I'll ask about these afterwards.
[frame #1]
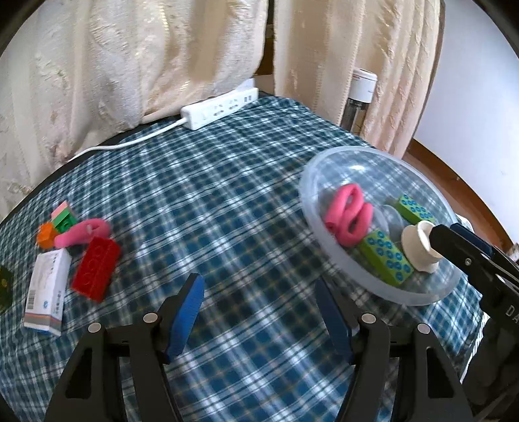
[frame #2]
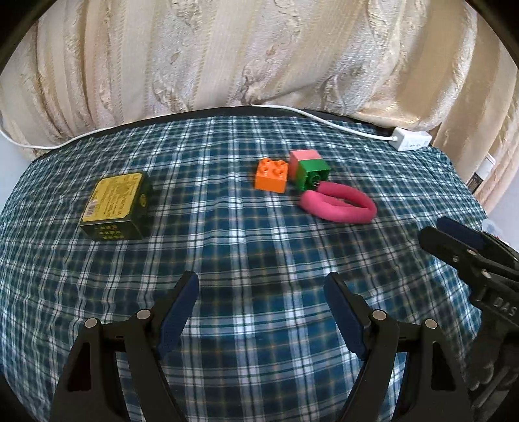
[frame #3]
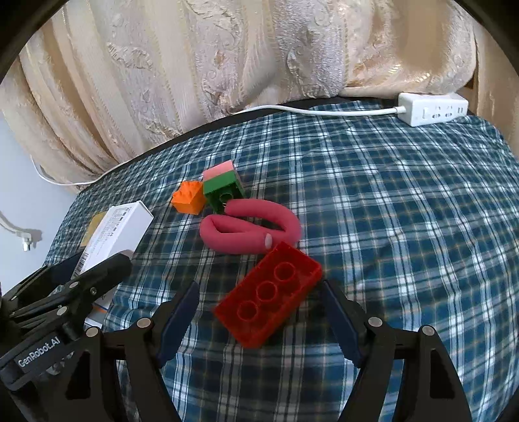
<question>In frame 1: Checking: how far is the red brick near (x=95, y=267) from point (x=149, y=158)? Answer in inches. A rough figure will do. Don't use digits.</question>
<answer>Eight inches.</answer>
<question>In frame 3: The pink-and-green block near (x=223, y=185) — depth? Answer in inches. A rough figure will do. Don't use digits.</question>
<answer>Seven inches.</answer>
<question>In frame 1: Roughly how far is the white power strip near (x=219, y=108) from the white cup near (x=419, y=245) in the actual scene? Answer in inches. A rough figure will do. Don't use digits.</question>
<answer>Sixteen inches.</answer>
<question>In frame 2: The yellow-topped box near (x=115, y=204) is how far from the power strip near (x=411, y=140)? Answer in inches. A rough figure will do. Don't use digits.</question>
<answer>Twenty inches.</answer>
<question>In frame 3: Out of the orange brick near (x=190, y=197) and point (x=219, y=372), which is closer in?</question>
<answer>Point (x=219, y=372).</answer>
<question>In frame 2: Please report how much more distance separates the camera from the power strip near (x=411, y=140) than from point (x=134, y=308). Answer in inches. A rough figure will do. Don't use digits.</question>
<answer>Eight inches.</answer>
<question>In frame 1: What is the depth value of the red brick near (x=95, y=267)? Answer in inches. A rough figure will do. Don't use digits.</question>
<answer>Six inches.</answer>
